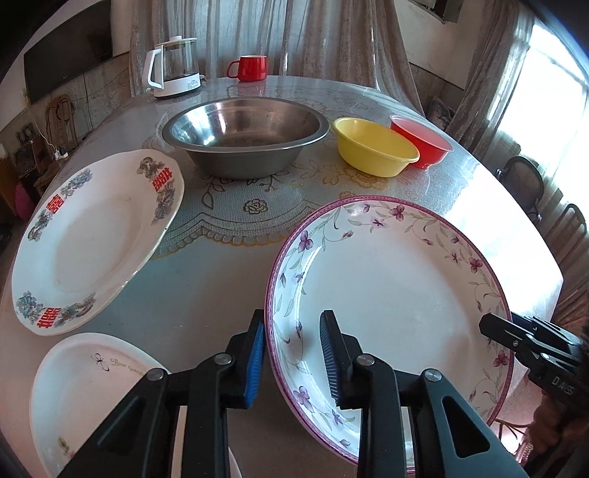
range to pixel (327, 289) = 14.4 centimeters
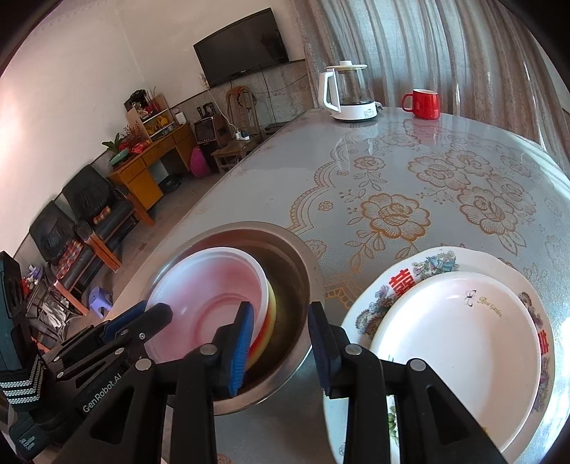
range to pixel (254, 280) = 16.6 centimeters
